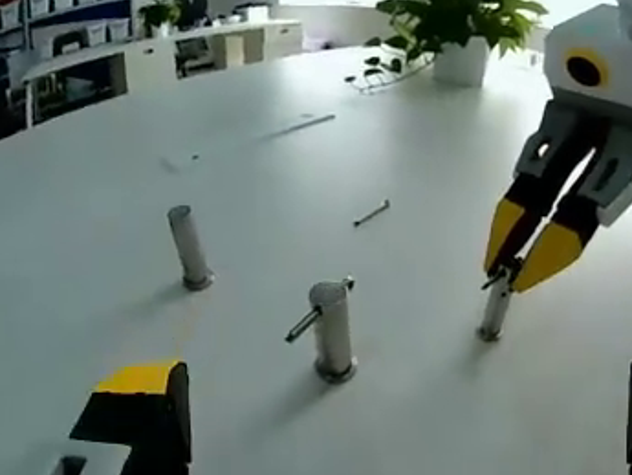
Q: need distance pixel (431, 435) to pixel (138, 209)
In inches, please. Round it. Format: JSON
A: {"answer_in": 14}
Q: Is pixel (326, 325) more in the foreground than pixel (138, 209)? Format: JSON
A: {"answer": true}
Q: Tell me: pixel (292, 356) or pixel (431, 435), which is nearer the camera? Format: JSON
A: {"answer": "pixel (431, 435)"}
Q: I'd like the distance from the camera to pixel (599, 287). In inches, please. Round it. Format: JSON
A: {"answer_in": 10}
Q: How far is pixel (455, 220) beyond pixel (607, 131) as seen from the camera, in inches? Round it. Format: JSON
A: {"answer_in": 7}
Q: How much distance lies between pixel (607, 131) and pixel (292, 356), point to point, in inches? Round it. Format: JSON
A: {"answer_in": 10}
Q: Distance, pixel (599, 287) to pixel (455, 220), in inches? Round it. Format: JSON
A: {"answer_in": 6}
